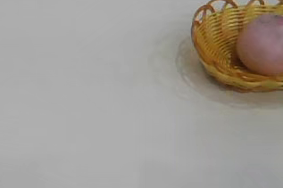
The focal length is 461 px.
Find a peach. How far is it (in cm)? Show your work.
Position in the image: (271, 44)
Edges: (266, 75), (276, 14)
Size in pixels = sqrt((276 - 266)**2 + (75 - 14)**2) = 62 px
Real size ~ 5.3 cm
Depth = focal length * real size / size in pixels = 461 * 5.3 / 62 = 39.4 cm
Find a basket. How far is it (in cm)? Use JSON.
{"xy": [216, 42], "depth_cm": 43.3}
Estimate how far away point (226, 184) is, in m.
0.345
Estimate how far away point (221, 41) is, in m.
0.436
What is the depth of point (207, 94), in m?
0.400
